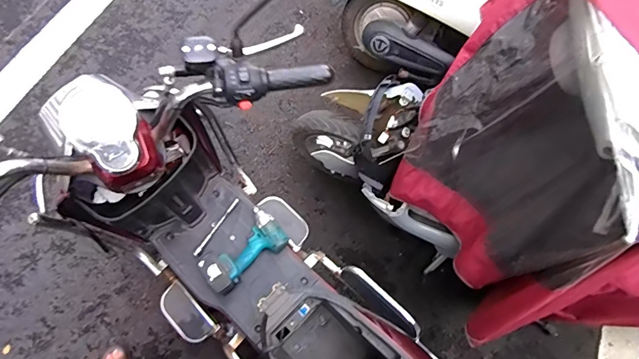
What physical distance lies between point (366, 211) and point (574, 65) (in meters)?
0.954

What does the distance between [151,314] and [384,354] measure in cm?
86.9

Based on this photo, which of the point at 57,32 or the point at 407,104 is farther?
the point at 57,32

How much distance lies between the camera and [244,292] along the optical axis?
1.096 meters

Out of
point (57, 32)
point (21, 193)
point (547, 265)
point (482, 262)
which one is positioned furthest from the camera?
point (57, 32)

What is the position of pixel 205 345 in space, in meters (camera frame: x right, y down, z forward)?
(-0.374, 0.545, 1.299)

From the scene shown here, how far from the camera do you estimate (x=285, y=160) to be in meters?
1.621

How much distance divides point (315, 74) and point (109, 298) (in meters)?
1.127

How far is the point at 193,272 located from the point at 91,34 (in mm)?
1236

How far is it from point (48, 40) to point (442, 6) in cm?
158.7

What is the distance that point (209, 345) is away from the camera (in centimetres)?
129.8

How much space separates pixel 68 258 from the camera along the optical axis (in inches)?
53.09

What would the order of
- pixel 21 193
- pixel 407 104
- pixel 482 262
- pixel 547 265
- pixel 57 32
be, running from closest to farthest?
pixel 547 265 < pixel 482 262 < pixel 407 104 < pixel 21 193 < pixel 57 32

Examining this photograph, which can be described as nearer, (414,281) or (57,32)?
(414,281)

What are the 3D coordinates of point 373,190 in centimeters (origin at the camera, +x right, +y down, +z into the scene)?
(15.6, 3.4, 119.9)

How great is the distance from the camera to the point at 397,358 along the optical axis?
80.3 cm

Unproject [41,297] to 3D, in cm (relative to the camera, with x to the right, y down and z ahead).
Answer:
(-91.6, 39.1, 128.7)

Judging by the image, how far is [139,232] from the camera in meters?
1.098

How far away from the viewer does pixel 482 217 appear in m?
1.009

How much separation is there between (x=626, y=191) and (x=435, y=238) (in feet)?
2.091

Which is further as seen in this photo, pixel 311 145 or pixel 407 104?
pixel 311 145

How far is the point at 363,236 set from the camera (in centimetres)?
153.7

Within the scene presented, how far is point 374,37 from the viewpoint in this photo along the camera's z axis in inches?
62.52
